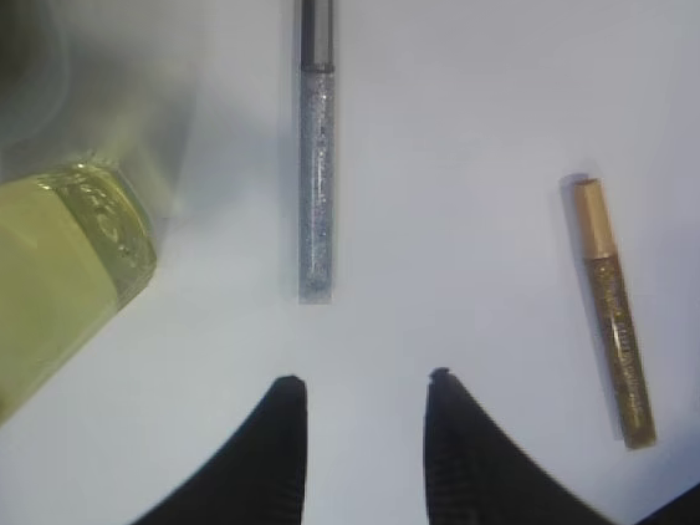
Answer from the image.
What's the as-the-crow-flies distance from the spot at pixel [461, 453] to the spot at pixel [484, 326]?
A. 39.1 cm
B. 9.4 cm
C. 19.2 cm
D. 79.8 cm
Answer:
C
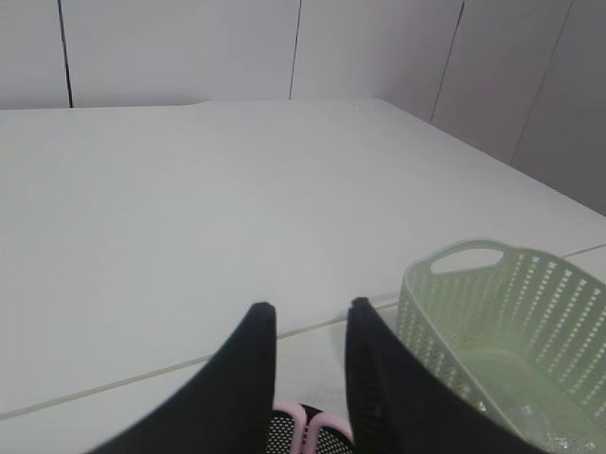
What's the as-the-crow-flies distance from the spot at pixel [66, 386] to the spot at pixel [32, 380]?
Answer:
2.3 cm.
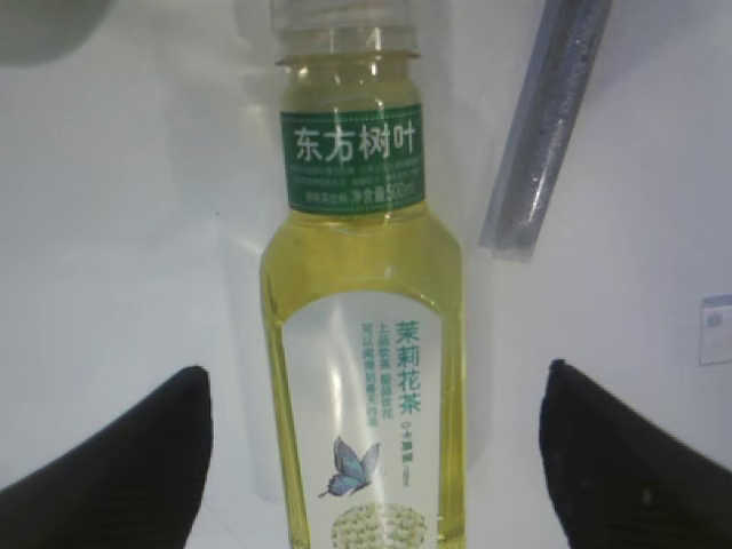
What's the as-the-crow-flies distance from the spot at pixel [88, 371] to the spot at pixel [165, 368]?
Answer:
2.9 cm.
